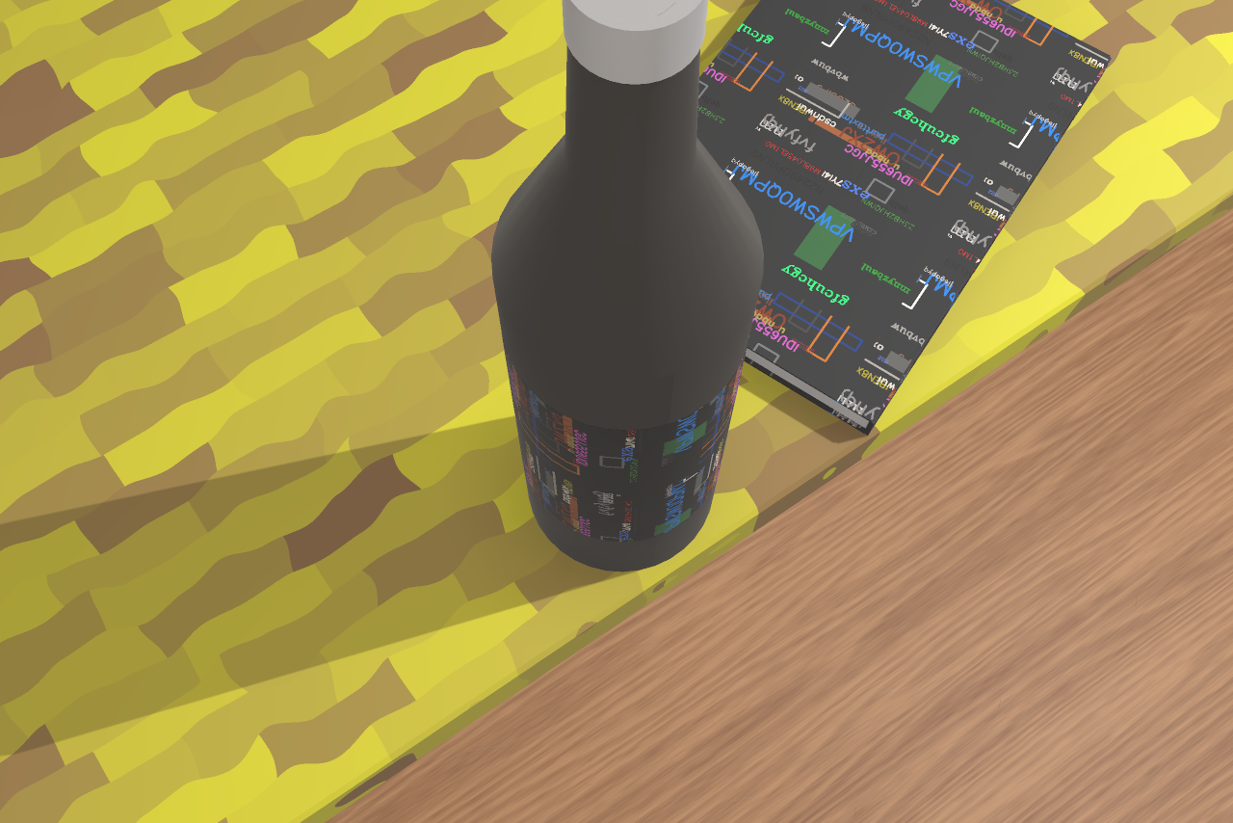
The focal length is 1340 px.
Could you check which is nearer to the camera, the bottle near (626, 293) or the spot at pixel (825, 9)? The bottle near (626, 293)
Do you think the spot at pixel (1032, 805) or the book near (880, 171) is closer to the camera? The book near (880, 171)
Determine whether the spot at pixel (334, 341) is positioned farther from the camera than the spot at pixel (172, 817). Yes
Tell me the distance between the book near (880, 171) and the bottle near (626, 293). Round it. Roughly 28 centimetres
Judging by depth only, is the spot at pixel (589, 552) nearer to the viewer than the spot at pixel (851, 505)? Yes
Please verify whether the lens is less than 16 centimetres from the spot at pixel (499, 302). No
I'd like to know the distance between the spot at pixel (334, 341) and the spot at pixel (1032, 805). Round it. Roughly 104 centimetres
